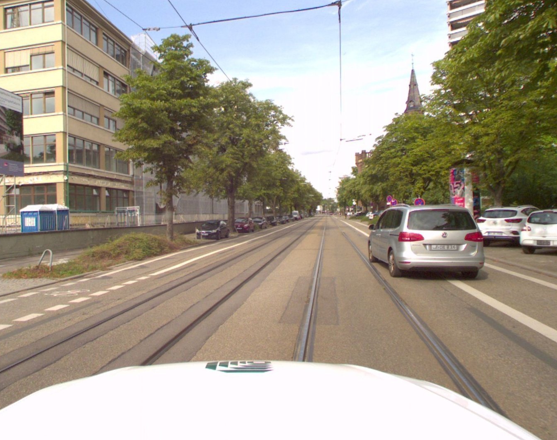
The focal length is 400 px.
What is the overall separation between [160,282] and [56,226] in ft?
42.6

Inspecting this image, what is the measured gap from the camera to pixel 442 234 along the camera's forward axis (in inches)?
344

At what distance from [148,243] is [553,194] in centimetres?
2333

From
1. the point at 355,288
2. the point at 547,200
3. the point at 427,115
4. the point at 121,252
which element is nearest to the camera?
the point at 355,288

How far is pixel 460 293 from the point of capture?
7795mm

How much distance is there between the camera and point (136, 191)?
4281 centimetres

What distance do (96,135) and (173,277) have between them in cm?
3134

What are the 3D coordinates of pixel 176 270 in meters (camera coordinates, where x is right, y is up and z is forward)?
(-3.10, -1.48, 11.65)

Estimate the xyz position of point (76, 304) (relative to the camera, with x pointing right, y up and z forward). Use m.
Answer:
(-3.87, -1.58, 7.25)

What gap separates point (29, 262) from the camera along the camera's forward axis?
45.7 ft

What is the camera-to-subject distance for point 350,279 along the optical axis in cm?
926

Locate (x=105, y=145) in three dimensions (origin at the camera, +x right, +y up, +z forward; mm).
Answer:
(-17356, 7344, 37952)

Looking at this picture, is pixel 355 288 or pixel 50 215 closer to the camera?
pixel 355 288

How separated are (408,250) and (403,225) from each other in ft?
1.90

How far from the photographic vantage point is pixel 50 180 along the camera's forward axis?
31427 millimetres

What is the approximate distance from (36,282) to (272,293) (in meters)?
6.99

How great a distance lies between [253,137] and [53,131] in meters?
16.8

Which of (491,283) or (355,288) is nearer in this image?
(355,288)

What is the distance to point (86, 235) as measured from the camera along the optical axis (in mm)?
19915

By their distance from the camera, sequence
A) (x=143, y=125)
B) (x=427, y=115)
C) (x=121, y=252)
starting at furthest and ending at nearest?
(x=427, y=115) → (x=143, y=125) → (x=121, y=252)

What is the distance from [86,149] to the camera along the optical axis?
3500cm

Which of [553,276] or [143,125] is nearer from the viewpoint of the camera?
[553,276]

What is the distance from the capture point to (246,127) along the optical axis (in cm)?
3304
